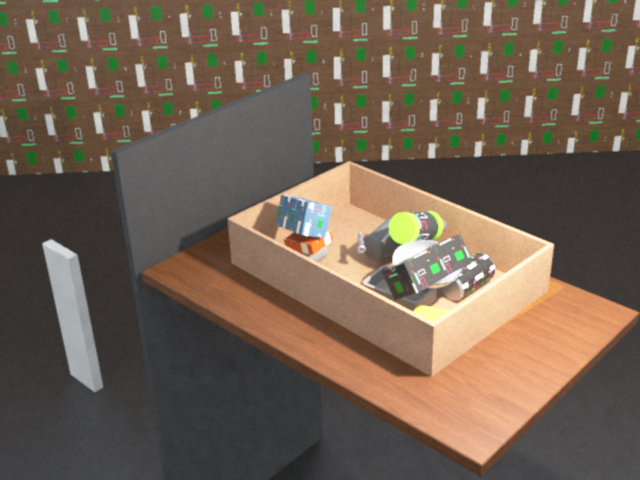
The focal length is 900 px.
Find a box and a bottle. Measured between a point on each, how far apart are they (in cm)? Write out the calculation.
Box: pixel (303, 216), depth: about 196.1 cm
Bottle: pixel (416, 226), depth: about 193.5 cm
Offset across the image: about 24.5 cm
Depth offset = 196.1 - 193.5 = 2.6 cm
Distance = sqrt(offset across the image^2 + depth offset^2) = sqrt(24.5^2 + 2.6^2) = 24.6 cm
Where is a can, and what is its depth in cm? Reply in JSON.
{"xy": [470, 277], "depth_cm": 192.2}
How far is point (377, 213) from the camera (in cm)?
226.6
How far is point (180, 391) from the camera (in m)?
2.347
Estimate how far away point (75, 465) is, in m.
2.870
